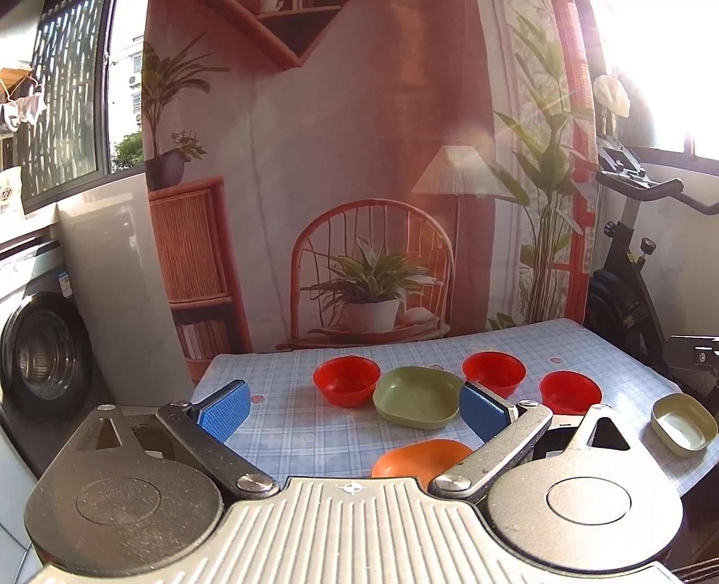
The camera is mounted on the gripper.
Check which of point <170, 385> and point <201, 174> is farther from the camera.
(A) point <170, 385> (B) point <201, 174>
(A)
What's the camera's distance to point <221, 168>?
(A) 141 cm (B) 69 cm (C) 289 cm (D) 593 cm
(B)
How much extra depth does point <285, 37> have over point <139, 491>?
(A) 109 cm (B) 54 cm
(B)
